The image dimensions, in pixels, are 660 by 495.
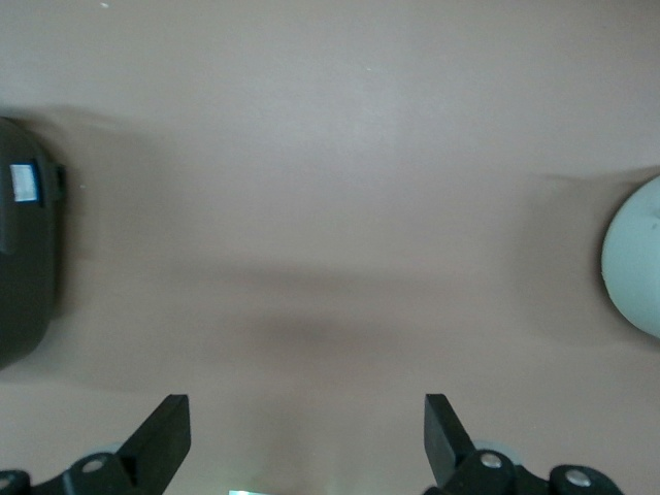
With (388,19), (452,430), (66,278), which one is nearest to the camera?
(452,430)

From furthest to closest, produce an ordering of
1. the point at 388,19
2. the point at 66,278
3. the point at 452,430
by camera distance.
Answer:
the point at 66,278 → the point at 388,19 → the point at 452,430

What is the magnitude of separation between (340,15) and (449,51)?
0.151 metres

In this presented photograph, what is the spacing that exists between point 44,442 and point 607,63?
1.017 m

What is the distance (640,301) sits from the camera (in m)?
0.504

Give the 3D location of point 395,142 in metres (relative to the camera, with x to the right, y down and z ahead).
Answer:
(0.086, -0.151, 0.553)

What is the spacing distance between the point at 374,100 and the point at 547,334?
0.428 metres

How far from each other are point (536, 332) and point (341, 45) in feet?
1.637

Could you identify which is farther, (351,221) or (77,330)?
(77,330)

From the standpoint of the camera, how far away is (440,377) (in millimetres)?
613

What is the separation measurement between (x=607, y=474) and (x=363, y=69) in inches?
28.77

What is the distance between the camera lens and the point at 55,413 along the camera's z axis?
63.8 cm

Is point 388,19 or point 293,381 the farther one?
point 293,381

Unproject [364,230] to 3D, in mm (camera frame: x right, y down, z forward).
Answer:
(45, -31, 576)

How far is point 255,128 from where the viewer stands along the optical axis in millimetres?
553

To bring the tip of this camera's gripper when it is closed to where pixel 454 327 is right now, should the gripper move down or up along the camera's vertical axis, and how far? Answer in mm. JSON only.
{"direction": "down", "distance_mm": 51}

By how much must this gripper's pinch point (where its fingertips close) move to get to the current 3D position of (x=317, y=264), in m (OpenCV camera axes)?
(-0.013, -0.044, 0.421)

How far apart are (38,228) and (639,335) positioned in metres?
0.862

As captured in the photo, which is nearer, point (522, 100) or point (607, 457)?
point (522, 100)

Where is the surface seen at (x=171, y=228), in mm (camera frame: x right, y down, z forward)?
(-235, -34, 581)

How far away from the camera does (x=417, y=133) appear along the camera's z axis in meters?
0.550

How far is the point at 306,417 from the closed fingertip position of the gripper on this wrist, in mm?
507

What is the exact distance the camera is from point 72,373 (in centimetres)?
62.5

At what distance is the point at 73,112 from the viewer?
55.4cm

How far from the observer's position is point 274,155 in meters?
0.559

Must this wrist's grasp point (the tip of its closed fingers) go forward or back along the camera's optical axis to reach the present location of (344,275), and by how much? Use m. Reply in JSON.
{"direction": "forward", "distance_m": 0.423}

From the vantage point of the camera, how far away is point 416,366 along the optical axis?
61.1 cm
